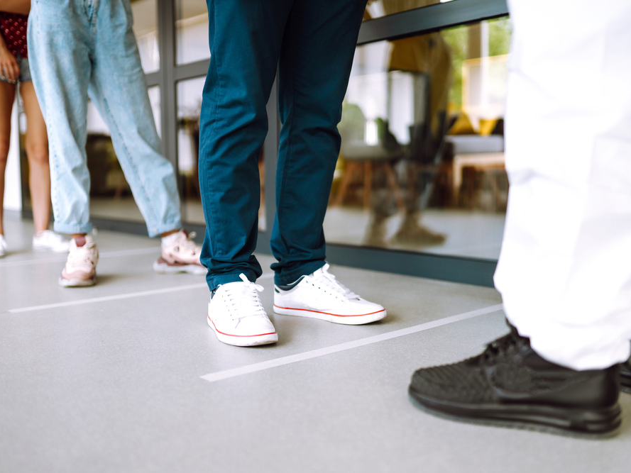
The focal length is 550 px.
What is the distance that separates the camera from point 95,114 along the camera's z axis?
4066 mm

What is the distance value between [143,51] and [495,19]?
6.96 feet

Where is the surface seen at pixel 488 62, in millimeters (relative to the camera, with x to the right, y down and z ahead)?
(1156, -1165, 3667)

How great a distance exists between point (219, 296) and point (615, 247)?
2.41 ft

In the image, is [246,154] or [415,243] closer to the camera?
[246,154]

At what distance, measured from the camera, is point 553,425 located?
0.68 m

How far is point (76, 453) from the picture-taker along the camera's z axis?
2.09 feet

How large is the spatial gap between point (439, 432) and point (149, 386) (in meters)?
0.44

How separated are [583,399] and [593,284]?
15 centimetres

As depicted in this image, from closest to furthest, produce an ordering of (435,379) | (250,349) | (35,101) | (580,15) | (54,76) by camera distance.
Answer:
(580,15) < (435,379) < (250,349) < (54,76) < (35,101)

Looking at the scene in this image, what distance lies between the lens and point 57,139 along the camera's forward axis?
167 centimetres

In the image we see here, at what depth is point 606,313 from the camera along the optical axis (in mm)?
615

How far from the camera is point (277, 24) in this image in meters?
1.09

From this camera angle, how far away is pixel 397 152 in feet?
11.6

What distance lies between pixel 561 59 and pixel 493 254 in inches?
69.5

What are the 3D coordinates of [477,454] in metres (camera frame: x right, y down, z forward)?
(0.19, 0.25, 0.63)

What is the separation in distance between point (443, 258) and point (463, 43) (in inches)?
94.2

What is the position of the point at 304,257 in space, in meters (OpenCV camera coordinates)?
(-0.03, 0.05, 1.26)

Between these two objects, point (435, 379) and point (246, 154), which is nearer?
point (435, 379)

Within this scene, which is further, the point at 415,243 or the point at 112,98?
the point at 415,243

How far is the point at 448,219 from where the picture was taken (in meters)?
3.19

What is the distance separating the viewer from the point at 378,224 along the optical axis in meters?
2.98

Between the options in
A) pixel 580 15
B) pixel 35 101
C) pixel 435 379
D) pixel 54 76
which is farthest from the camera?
pixel 35 101
